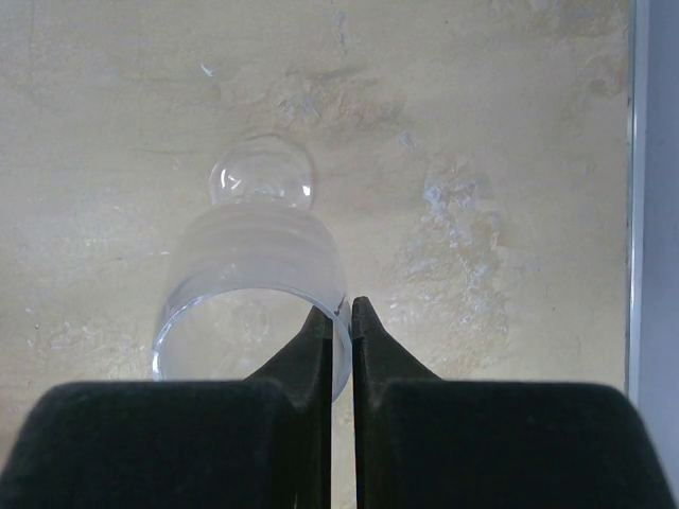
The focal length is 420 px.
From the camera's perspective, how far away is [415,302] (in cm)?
32.7

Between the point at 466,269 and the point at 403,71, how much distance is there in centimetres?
15.2

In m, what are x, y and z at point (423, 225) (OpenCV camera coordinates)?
(0.057, -0.026, 0.310)

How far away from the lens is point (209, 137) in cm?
27.3

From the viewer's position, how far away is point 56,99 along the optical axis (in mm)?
255

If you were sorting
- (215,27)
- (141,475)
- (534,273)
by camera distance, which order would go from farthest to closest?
(534,273)
(215,27)
(141,475)

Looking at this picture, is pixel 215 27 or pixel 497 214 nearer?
pixel 215 27

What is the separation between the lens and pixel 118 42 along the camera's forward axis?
0.251m

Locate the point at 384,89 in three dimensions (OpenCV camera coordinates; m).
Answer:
(0.025, -0.114, 0.279)

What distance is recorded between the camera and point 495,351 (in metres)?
0.350

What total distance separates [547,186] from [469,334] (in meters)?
0.131

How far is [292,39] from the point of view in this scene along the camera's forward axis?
0.263 m

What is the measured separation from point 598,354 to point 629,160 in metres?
0.168

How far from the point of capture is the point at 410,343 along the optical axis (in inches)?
13.26

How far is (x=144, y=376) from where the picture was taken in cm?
31.6

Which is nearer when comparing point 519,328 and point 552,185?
point 552,185

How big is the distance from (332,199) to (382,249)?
0.173 ft
